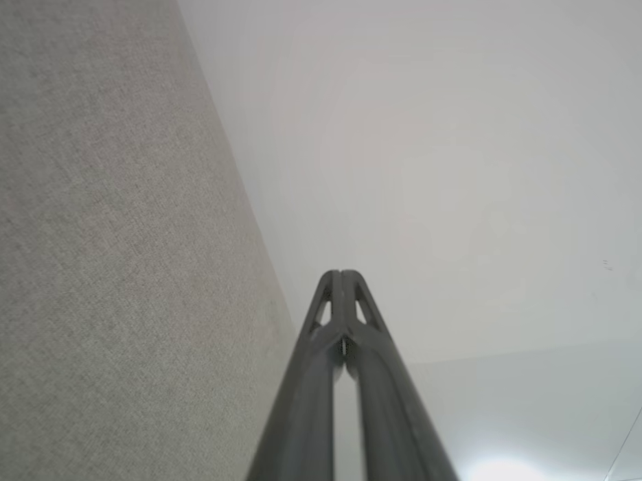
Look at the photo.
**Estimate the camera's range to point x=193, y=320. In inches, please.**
9.8in

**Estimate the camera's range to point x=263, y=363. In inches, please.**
13.1in

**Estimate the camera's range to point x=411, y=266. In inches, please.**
25.5in

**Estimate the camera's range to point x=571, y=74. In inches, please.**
17.2in

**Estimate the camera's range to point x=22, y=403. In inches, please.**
5.8in

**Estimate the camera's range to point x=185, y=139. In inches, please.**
10.9in

